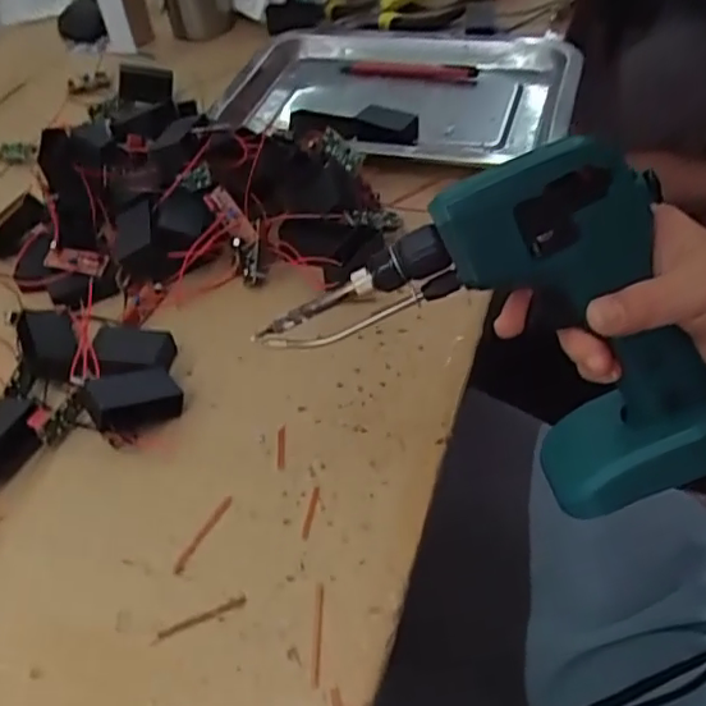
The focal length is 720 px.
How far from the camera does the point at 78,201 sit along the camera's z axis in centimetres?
56.2

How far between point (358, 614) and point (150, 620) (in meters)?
0.100

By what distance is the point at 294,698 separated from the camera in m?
0.312

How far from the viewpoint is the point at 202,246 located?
0.498 m

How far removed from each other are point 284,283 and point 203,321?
6.1 cm

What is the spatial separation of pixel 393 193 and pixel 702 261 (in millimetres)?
270

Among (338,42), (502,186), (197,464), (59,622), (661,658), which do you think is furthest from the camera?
(338,42)

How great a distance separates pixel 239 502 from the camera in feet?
1.261

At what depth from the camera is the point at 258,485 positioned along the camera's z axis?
39.0cm

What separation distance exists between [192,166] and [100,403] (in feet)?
0.664

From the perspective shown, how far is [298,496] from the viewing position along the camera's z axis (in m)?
0.384

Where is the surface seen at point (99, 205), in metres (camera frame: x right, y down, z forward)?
(-0.199, -0.116, 0.562)

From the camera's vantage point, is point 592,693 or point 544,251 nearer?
point 544,251

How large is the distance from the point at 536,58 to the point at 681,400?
430 mm

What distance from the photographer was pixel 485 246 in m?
0.319

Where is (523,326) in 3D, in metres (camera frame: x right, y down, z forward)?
(0.083, -0.013, 0.350)

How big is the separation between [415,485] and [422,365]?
0.086m

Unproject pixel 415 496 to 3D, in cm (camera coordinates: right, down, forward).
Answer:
(3.2, 7.5, 37.5)

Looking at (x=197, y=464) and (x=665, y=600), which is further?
(x=665, y=600)

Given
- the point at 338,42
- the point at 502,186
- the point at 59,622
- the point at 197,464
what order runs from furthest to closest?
the point at 338,42, the point at 197,464, the point at 59,622, the point at 502,186

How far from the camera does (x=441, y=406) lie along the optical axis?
1.356ft

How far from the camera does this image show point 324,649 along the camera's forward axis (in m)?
0.326

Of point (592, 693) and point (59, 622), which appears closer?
point (59, 622)
